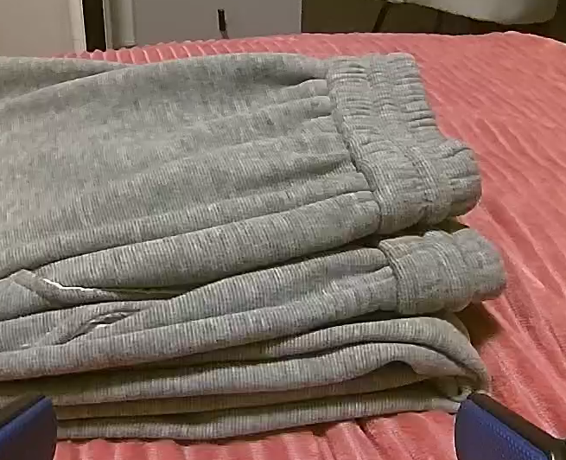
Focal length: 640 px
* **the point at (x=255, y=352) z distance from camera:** 22.6 cm
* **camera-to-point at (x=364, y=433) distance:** 24.3 cm
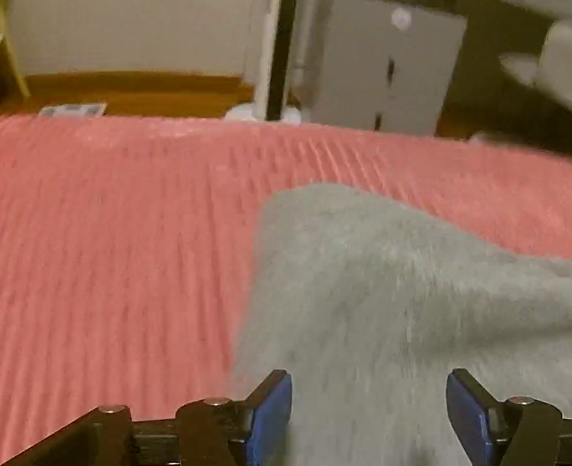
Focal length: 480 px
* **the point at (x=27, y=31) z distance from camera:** 174.5 cm
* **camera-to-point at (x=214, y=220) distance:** 32.7 cm
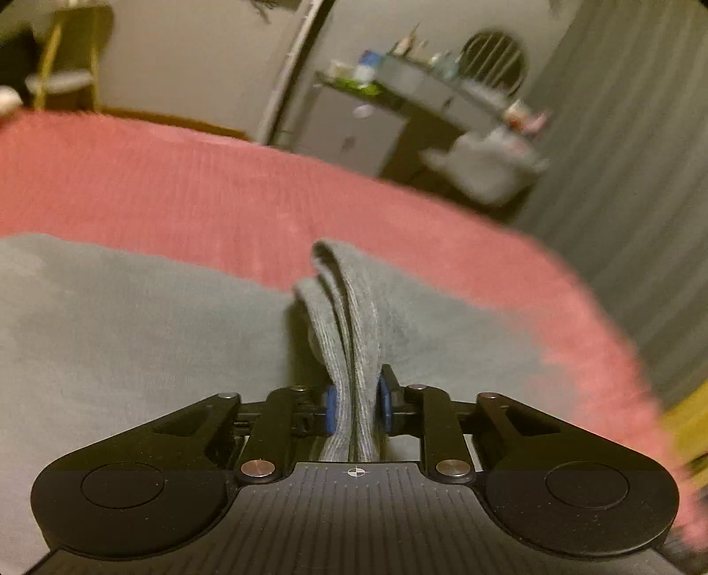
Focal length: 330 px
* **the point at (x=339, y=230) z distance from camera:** 36.1 cm
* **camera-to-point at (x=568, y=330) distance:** 47.2 cm
